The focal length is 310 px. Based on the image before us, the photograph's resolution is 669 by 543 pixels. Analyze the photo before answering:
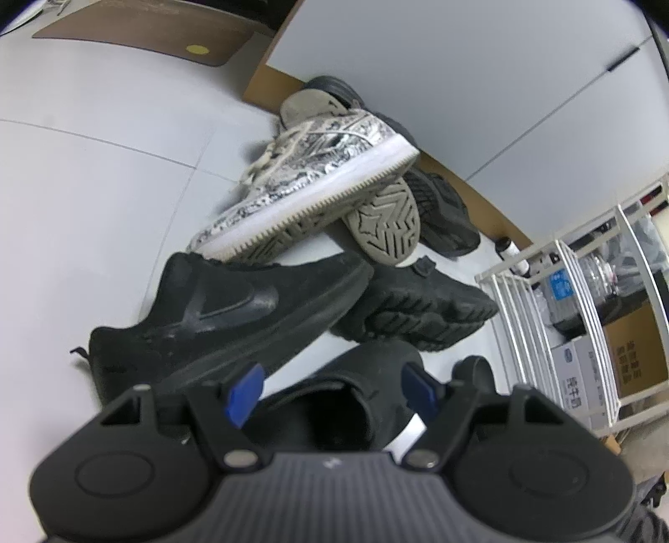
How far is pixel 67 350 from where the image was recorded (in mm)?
208

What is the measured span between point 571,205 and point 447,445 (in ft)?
2.910

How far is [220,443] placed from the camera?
64 mm

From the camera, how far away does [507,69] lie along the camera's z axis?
36.5cm

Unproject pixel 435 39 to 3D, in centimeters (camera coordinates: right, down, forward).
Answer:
(16.9, -40.3, 34.7)

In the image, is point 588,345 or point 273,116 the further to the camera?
point 588,345

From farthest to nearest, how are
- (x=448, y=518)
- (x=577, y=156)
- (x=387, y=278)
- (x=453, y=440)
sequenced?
(x=577, y=156) > (x=387, y=278) > (x=453, y=440) > (x=448, y=518)

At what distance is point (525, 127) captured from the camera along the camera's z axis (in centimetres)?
46.4

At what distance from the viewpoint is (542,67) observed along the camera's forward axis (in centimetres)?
33.6

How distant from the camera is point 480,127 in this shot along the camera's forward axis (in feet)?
1.605

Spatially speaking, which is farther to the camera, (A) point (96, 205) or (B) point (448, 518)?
(A) point (96, 205)

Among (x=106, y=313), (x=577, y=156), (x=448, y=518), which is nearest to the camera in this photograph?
(x=448, y=518)

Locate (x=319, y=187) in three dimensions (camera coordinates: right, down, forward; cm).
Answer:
(-1.0, -10.0, 28.5)

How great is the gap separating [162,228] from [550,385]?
87.9 cm

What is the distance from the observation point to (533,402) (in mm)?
77

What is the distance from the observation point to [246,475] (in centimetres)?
5.4

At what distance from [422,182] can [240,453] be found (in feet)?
1.580

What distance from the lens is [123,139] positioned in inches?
12.55

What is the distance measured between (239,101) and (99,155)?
0.935 feet

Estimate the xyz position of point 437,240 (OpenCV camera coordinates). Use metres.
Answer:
(0.208, -0.098, 0.565)

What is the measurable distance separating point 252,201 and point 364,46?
0.350 meters

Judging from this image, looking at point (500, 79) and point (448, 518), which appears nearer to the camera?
point (448, 518)

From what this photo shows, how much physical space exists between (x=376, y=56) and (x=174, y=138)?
342mm
